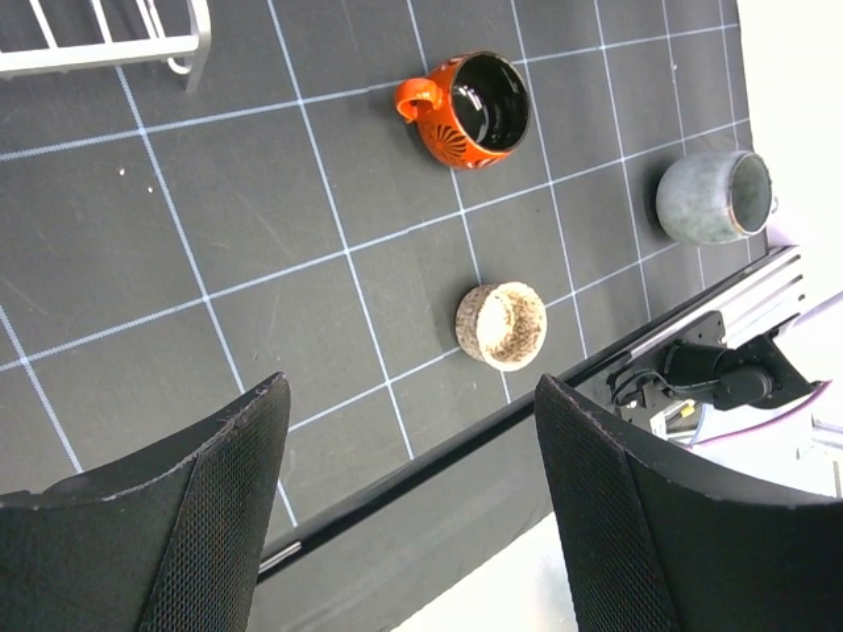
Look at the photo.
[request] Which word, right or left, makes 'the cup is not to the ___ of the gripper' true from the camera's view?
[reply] Left.
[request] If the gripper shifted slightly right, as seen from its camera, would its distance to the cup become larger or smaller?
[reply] Smaller.
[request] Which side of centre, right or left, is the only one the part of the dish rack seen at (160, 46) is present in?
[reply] Left.
